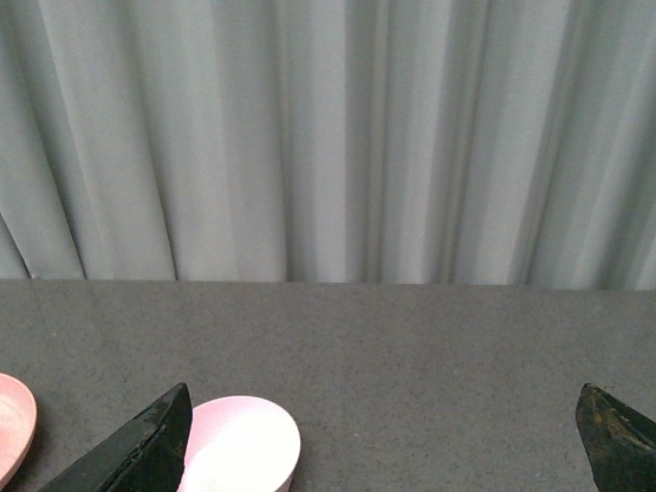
What move in the plane perpendicular to the gripper's axis makes the tool tip face the bowl at [239, 459] head-on? Tell me briefly. Answer: It needs 0.100 meters left and 0.290 meters down.
